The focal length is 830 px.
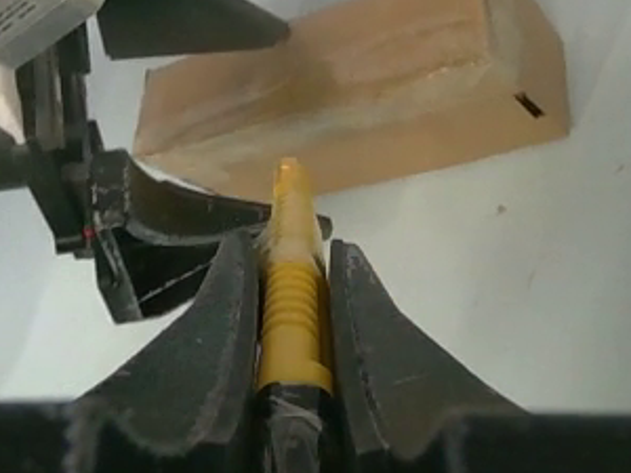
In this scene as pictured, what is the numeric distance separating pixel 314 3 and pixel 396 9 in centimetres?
15.6

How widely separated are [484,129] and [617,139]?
0.199 ft

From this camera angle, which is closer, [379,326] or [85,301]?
[379,326]

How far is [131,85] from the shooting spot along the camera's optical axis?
548mm

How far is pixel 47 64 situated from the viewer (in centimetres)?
23.6

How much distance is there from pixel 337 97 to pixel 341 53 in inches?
0.76

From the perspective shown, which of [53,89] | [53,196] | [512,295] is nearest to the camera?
[53,89]

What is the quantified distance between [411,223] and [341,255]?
0.934 ft

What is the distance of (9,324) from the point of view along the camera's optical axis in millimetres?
573

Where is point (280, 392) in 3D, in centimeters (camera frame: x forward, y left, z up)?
(10.1, 0.4, -1.9)

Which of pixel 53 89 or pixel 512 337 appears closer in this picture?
pixel 53 89

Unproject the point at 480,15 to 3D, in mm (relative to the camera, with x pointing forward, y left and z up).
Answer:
(306, -63, 84)

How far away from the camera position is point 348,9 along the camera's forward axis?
34.2cm

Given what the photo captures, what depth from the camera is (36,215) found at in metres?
0.579

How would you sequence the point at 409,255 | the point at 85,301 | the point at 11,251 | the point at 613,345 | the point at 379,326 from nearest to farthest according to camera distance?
the point at 379,326
the point at 613,345
the point at 409,255
the point at 85,301
the point at 11,251

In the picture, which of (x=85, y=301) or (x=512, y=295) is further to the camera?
(x=85, y=301)

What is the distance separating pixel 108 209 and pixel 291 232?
0.342ft

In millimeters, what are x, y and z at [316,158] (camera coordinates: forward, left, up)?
(381, 0, 36)

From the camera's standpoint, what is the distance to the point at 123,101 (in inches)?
21.68

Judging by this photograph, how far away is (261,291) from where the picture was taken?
0.124m

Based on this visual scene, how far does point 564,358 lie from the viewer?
362 millimetres

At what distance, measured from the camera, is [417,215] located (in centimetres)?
41.3

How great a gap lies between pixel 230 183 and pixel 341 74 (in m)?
0.089
